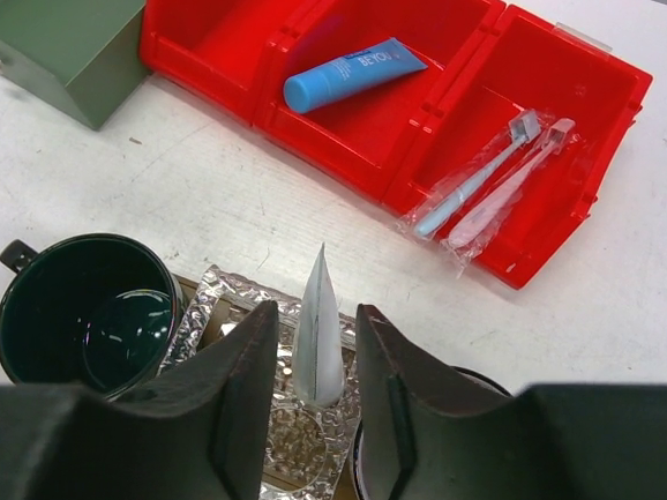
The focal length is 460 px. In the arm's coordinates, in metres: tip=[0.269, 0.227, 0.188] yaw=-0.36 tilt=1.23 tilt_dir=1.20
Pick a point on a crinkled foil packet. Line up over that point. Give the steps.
Crinkled foil packet: at (309, 438)
Where the gripper would land: (315, 314)
Error right in the picture ≈ -0.002 m
Error up in the picture ≈ -0.039 m
Picture right, in the arm's axes = (cos(yaw), sin(yaw)) = (cos(-0.36), sin(-0.36)) = (0.936, -0.352)
Picture up, in the arm's axes = (-sin(yaw), cos(yaw)) = (0.352, 0.936)
Move = error right × picture right + error up × picture up = -0.002 × (0.936, -0.352) + (-0.039) × (0.352, 0.936) = (-0.016, -0.036) m
New position = tip + move = (0.269, 0.227) + (-0.016, -0.036) = (0.253, 0.191) m
Length of the move = √((-0.016)² + (-0.036)²) = 0.039 m
Lined up already (within 0.02 m)? 0.039 ≥ 0.02, so no
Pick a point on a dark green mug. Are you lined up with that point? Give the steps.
Dark green mug: at (91, 307)
Where the gripper would land: (315, 314)
Error right in the picture ≈ -0.146 m
Error up in the picture ≈ 0.038 m
Picture right, in the arm's axes = (cos(yaw), sin(yaw)) = (cos(-0.36), sin(-0.36)) = (0.936, -0.352)
Picture up, in the arm's axes = (-sin(yaw), cos(yaw)) = (0.352, 0.936)
Move = error right × picture right + error up × picture up = -0.146 × (0.936, -0.352) + 0.038 × (0.352, 0.936) = (-0.123, 0.087) m
New position = tip + move = (0.269, 0.227) + (-0.123, 0.087) = (0.146, 0.314) m
Length of the move = √((-0.123)² + 0.087²) = 0.151 m
Lined up (within 0.02 m)? 0.151 ≥ 0.02, so no
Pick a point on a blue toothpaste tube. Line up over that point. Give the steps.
Blue toothpaste tube: at (387, 61)
Where the gripper would land: (315, 314)
Error right in the picture ≈ 0.058 m
Error up in the picture ≈ 0.250 m
Picture right, in the arm's axes = (cos(yaw), sin(yaw)) = (cos(-0.36), sin(-0.36)) = (0.936, -0.352)
Picture up, in the arm's axes = (-sin(yaw), cos(yaw)) = (0.352, 0.936)
Move = error right × picture right + error up × picture up = 0.058 × (0.936, -0.352) + 0.250 × (0.352, 0.936) = (0.142, 0.214) m
New position = tip + move = (0.269, 0.227) + (0.142, 0.214) = (0.411, 0.441) m
Length of the move = √(0.142² + 0.214²) = 0.257 m
Lined up already (within 0.02 m)? 0.257 ≥ 0.02, so no
